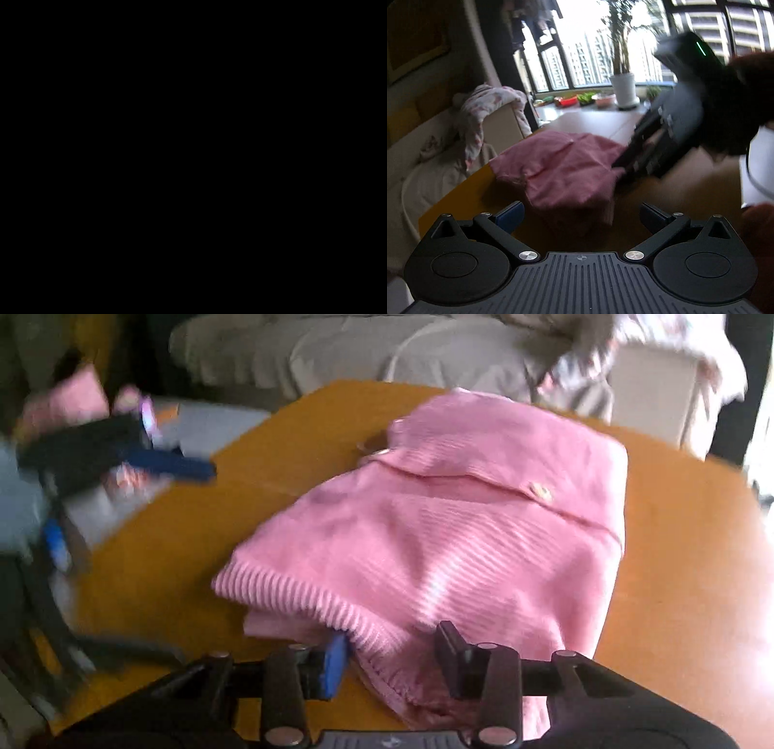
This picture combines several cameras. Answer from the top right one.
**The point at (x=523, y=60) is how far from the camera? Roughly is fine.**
354 centimetres.

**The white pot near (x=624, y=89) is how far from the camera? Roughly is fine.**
193 centimetres.

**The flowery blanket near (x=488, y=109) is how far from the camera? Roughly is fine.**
80 centimetres.

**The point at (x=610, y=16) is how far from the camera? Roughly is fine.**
156 centimetres.

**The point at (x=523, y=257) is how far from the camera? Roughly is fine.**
6 centimetres.

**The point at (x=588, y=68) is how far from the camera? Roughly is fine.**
263 centimetres.

